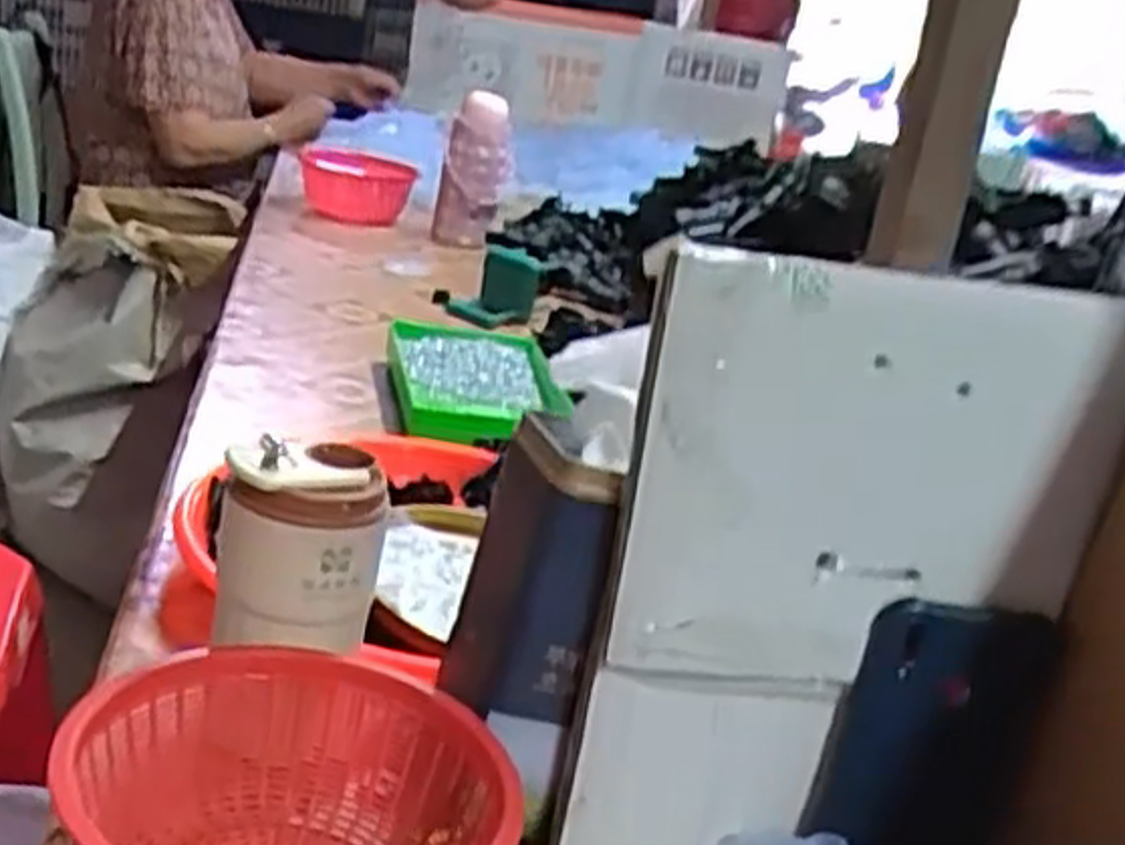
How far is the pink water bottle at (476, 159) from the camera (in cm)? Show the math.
Edge pixels: (491, 91), (460, 247)
Real span ≈ 23.2 cm
Span in the image = √((491 - 460)² + (247 - 91)²) = 159 px
Focal length ≈ 1250 px
Distance = focal length · real span / span in the image = 1250 · 23.2 / 159 = 182.4 cm
